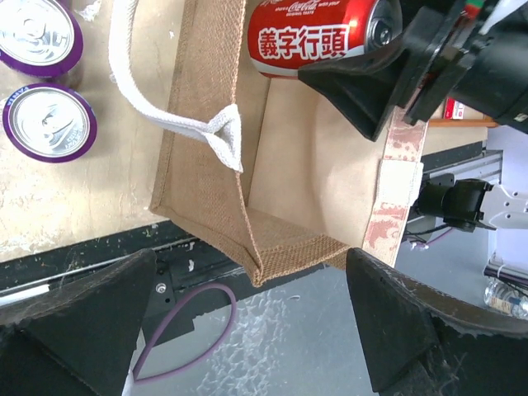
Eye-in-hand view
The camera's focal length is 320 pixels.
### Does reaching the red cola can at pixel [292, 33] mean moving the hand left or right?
right

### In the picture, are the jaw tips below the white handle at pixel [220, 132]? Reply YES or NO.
YES

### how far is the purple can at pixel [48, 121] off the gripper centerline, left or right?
left by 16.3 cm

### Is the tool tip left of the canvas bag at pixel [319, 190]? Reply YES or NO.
YES

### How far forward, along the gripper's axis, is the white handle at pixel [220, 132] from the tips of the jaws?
approx. 7.0 cm

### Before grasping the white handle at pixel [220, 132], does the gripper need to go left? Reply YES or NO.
YES

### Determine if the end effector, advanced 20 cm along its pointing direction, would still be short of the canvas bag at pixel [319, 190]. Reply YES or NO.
NO

